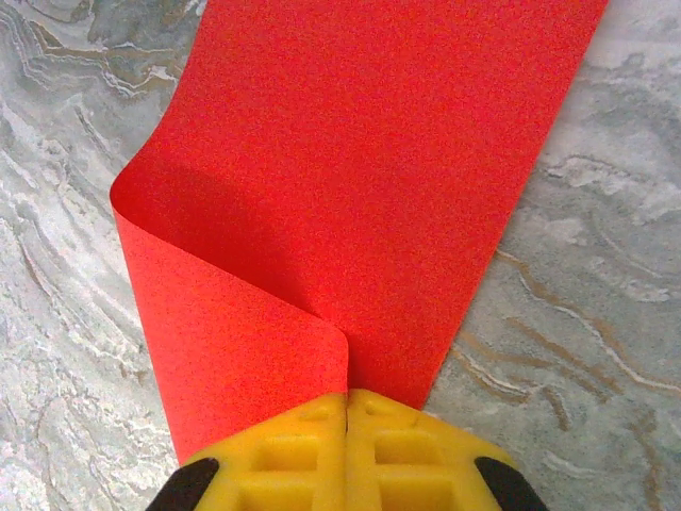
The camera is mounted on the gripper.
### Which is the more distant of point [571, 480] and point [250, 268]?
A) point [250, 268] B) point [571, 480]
A)

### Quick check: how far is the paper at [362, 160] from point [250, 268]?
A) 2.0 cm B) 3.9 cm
B)

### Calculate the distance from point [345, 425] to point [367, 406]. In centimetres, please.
0.9 cm

